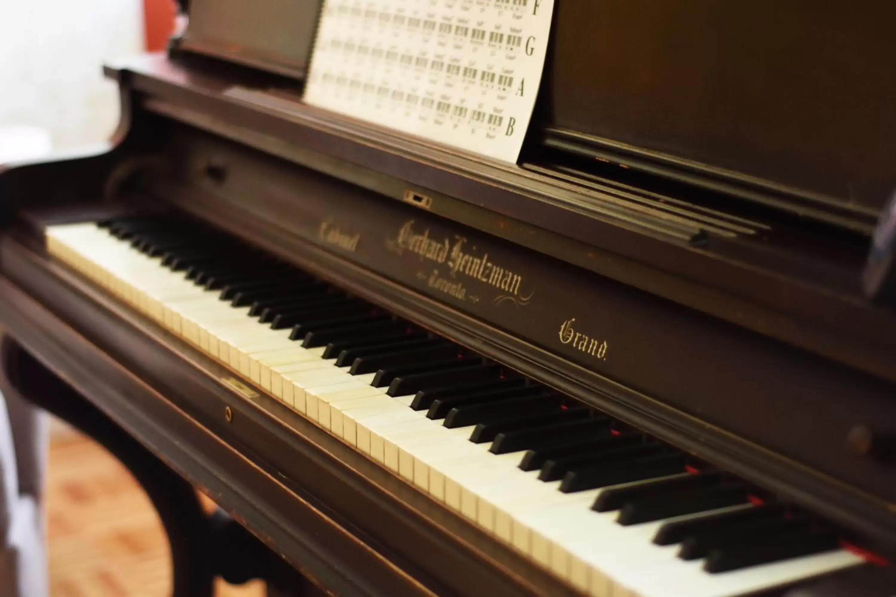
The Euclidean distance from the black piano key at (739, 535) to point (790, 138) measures 288 millimeters.
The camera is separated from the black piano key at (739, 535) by 949 millimeters.
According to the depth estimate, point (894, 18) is 1011 millimeters from the camera.
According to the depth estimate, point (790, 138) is 1064 millimeters from the camera.
